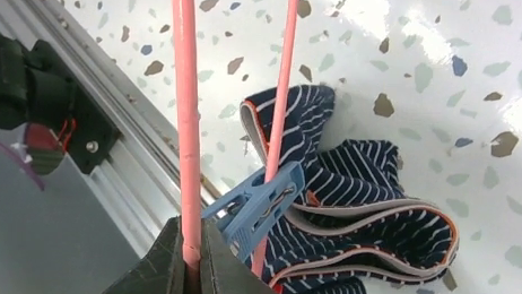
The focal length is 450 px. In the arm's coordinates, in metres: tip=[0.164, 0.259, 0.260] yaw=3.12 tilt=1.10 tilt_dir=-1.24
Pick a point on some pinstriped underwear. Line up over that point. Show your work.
Pinstriped underwear: at (355, 216)
Going straight down, the gripper lands at: (369, 226)
Gap right in the image ≈ 0.012 m (measured parallel to the ground, though from here the point appears left of the landing spot)
Gap up in the image ≈ 0.007 m
Image right, in the arm's axes = (cos(yaw), sin(yaw)) = (cos(3.12), sin(3.12)) = (-1.000, 0.022)
Image up, in the arm's axes = (-sin(yaw), cos(yaw)) = (-0.022, -1.000)
Move = gap right * image right + gap up * image up = 0.012 * (-1.000, 0.022) + 0.007 * (-0.022, -1.000) = (-0.012, -0.007) m
Goal = tip + move = (0.164, 0.259) + (-0.012, -0.007) = (0.152, 0.252) m
Length of the move = sqrt((-0.012)^2 + (-0.007)^2) = 0.014 m
Already lined up (within 0.02 m)? 0.014 < 0.02, so yes
